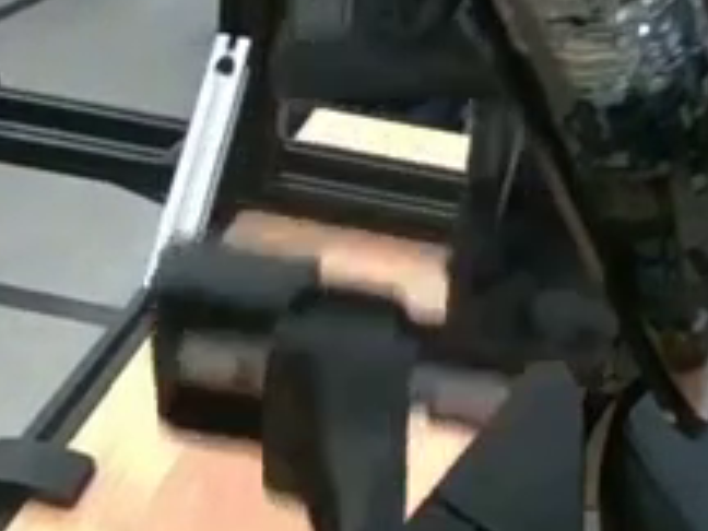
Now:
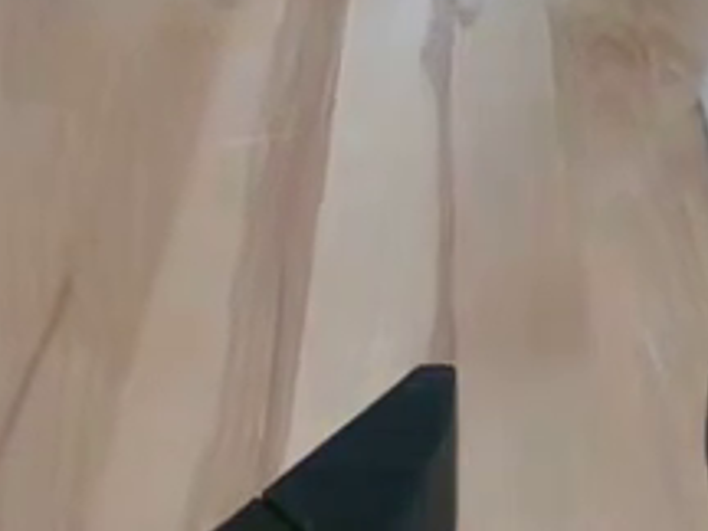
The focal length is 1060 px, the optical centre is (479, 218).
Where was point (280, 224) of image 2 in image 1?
out of view
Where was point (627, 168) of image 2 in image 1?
out of view
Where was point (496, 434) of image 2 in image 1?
out of view
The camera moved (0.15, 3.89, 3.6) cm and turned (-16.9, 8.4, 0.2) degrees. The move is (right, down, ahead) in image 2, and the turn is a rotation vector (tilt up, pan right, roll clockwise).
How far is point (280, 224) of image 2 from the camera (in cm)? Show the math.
Same point in image 1: out of view, so can't triangulate
Estimated depth: about 35.6 cm
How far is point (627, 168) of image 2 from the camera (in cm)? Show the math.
Same point in image 1: out of view, so can't triangulate
Estimated depth: about 42.7 cm
